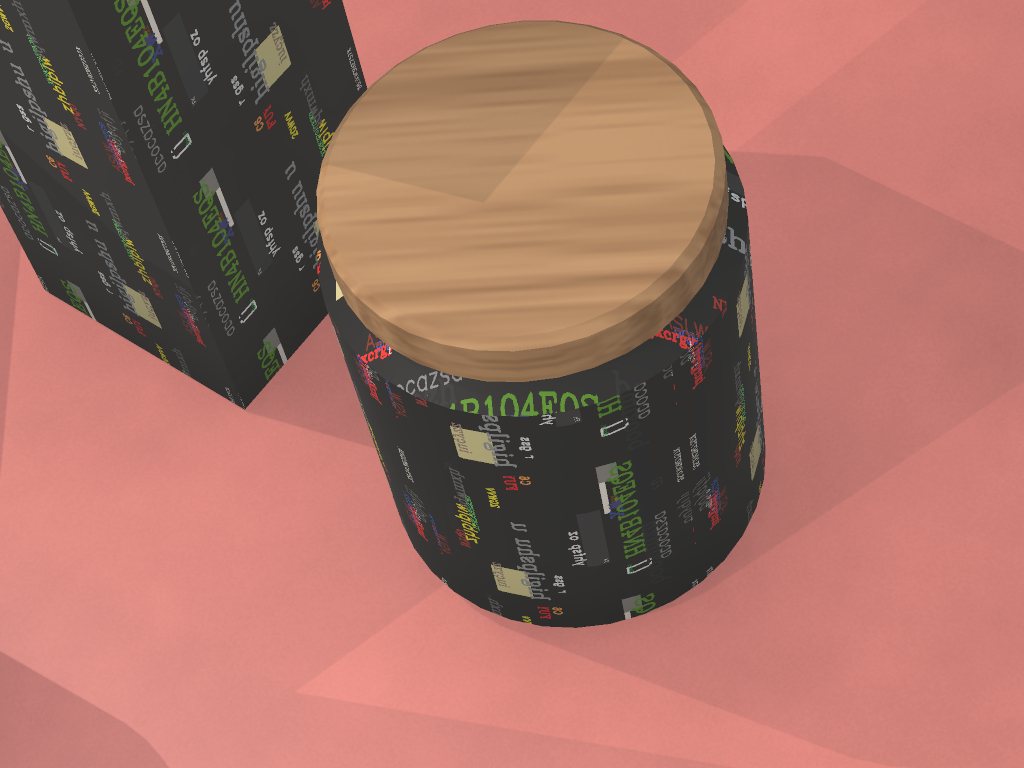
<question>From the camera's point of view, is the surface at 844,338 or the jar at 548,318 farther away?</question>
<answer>Probably the surface at 844,338.</answer>
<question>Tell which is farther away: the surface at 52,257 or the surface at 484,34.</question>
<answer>Looks like the surface at 52,257.</answer>
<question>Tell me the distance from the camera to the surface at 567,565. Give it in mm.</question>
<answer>The camera is 508 mm from the surface at 567,565.</answer>
